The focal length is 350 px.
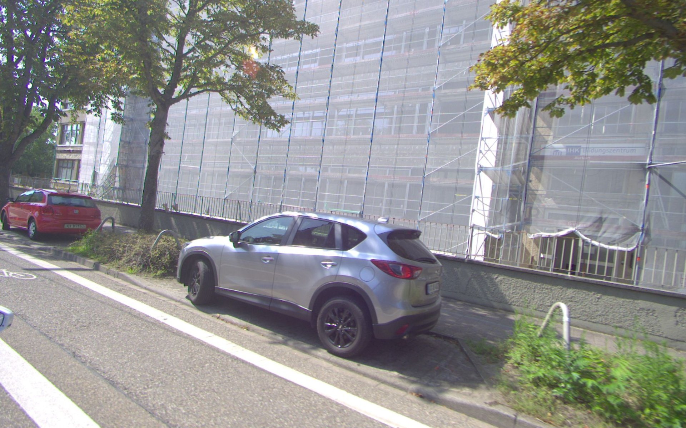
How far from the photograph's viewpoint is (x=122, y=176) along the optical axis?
30.9m

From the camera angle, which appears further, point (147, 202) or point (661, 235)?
point (661, 235)

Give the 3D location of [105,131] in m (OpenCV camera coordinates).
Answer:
(-21.53, -8.03, 31.81)

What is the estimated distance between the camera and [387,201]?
1754 centimetres

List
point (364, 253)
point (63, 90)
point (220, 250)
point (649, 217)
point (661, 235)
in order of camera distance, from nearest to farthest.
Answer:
1. point (364, 253)
2. point (220, 250)
3. point (661, 235)
4. point (649, 217)
5. point (63, 90)

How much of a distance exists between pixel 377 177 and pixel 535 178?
7.53 meters

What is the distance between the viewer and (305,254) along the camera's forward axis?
453 cm

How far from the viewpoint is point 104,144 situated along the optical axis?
31.9 metres

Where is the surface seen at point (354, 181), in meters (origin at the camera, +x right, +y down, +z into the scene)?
(0.54, -2.12, 18.60)

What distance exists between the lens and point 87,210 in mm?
10634

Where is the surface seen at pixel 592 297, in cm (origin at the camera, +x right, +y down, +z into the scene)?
(483, 138, 687)

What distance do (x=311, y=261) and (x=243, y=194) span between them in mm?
19757

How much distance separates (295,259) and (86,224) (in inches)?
356

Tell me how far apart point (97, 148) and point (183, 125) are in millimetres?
13696

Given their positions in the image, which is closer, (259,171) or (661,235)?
(661,235)

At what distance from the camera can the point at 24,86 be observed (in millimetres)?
12550

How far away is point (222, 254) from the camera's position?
5.34 meters

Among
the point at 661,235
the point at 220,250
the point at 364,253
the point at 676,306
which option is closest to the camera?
the point at 364,253

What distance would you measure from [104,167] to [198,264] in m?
32.7

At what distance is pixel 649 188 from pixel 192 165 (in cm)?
2590

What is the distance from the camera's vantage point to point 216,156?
2719 centimetres

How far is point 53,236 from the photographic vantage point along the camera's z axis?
11255mm

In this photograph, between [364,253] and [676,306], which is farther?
[676,306]
